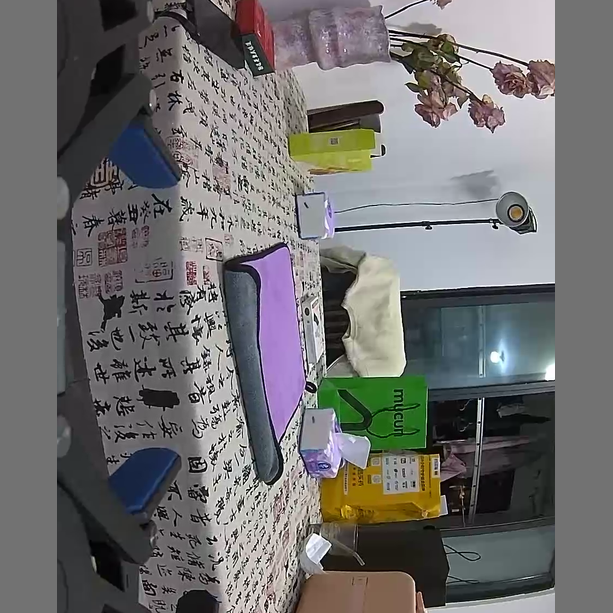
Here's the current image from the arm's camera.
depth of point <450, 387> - 241.5 cm.
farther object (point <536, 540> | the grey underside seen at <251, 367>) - Point <536, 540>.
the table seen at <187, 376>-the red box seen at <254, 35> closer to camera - The table.
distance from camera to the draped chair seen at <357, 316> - 180.0 cm.
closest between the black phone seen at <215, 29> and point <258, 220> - The black phone seen at <215, 29>.
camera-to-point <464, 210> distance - 206.7 cm.
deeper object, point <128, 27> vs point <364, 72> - Point <364, 72>.
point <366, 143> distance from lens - 78.9 cm.
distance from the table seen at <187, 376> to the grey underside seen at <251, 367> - 12.3 cm.
